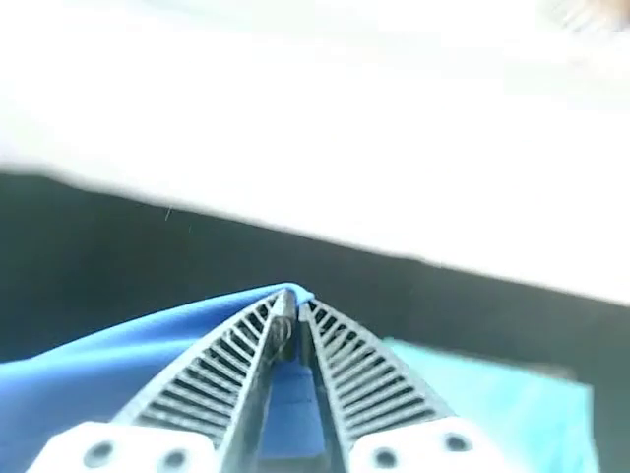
Prompt: Camera-to-turquoise cloth seen at (491, 404) range?
Response: approx. 395 mm

Prompt: Distance from the turquoise cloth seen at (491, 404) to the spot at pixel (518, 225)?
Response: approx. 197 mm

Prompt: Give an estimate of the distance between the spot at pixel (192, 236) and the spot at pixel (283, 119).
Response: approx. 161 mm

Prompt: Check whether the distance from the camera to the spot at pixel (518, 225) exceeds 800 mm.
Response: no

Prompt: Distance of the spot at pixel (199, 234) from the lens?
Response: approx. 486 mm

Prompt: what is distance of the spot at pixel (283, 119) to the camera
Response: approx. 434 mm

Prompt: How much distance separates the camera from the spot at pixel (585, 393)?
Response: approx. 428 mm

Prompt: please estimate depth for the spot at pixel (130, 314)
Response: approx. 413 mm

